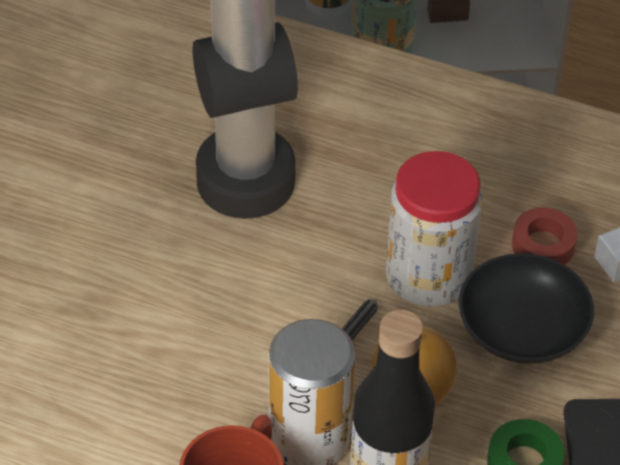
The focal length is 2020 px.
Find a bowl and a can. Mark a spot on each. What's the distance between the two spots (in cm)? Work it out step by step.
Bowl: at (526, 308), depth: about 172.8 cm
Can: at (311, 391), depth: about 153.5 cm
Difference across the image: about 19.2 cm
Depth difference = 172.8 - 153.5 = 19.3 cm
Total distance = sqrt(difference across the image^2 + depth difference^2) = sqrt(19.2^2 + 19.3^2) = 27.2 cm
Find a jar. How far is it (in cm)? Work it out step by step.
Location: (433, 228)
Edge pixels: (424, 305), (441, 151)
Size in the image = sqrt((441 - 424)^2 + (305 - 151)^2) = 155 px
True size: about 13.8 cm
Distance = focal length * true size / size in the image = 2020 * 13.8 / 155 = 179.8 cm
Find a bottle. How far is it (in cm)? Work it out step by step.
Location: (394, 399)
Edge pixels: (359, 386), (431, 390)
Size in the image = sqrt((431 - 359)^2 + (390 - 386)^2) = 72 px
True size: about 5.3 cm
Distance = focal length * true size / size in the image = 2020 * 5.3 / 72 = 148.7 cm
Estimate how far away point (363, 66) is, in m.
1.915
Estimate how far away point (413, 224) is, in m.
1.652
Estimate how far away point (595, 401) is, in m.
1.662
